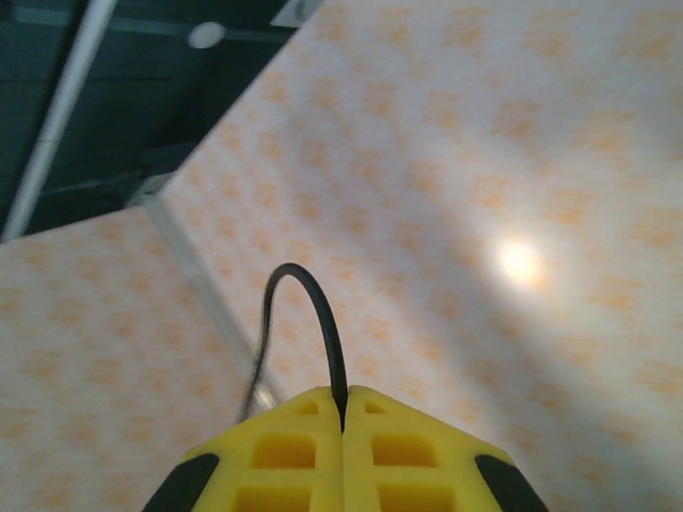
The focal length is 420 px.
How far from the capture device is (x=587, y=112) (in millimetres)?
460

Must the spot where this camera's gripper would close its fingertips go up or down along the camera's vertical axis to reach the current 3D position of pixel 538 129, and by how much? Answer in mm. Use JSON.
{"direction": "up", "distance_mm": 181}

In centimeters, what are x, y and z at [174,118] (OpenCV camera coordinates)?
(-148.7, -116.1, 360.1)

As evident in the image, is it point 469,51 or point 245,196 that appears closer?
point 469,51

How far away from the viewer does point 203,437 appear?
823 mm

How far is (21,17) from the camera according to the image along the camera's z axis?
66.43 inches

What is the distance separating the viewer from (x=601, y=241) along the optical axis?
0.50 meters

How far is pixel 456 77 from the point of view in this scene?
0.52 meters

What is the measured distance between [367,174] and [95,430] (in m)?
0.63

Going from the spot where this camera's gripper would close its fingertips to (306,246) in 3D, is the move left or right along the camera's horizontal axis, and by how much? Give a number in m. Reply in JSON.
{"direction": "left", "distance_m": 0.071}

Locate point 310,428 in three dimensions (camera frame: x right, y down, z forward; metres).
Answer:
(-0.006, 0.031, 0.072)

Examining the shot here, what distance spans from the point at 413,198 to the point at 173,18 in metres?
2.42

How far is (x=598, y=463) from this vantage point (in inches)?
23.35

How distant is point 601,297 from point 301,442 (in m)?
0.55

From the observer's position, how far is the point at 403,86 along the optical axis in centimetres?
56.2

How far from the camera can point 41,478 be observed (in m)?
0.64

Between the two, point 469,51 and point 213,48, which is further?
point 213,48

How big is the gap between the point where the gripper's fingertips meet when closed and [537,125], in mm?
495

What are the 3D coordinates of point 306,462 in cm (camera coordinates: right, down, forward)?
(-0.7, 3.7, 7.4)

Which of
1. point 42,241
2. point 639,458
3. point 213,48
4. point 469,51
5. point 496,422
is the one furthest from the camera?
point 213,48

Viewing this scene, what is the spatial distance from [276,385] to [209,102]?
3008 millimetres

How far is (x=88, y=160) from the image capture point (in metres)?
3.66

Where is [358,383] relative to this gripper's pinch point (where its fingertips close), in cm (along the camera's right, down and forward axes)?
(2.3, 21.7, 71.1)

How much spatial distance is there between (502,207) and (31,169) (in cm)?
297.2

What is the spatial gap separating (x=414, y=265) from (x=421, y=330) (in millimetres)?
114

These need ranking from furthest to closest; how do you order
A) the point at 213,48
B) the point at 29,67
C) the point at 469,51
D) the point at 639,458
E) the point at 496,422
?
the point at 213,48
the point at 29,67
the point at 496,422
the point at 639,458
the point at 469,51

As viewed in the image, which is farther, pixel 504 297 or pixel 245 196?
pixel 245 196
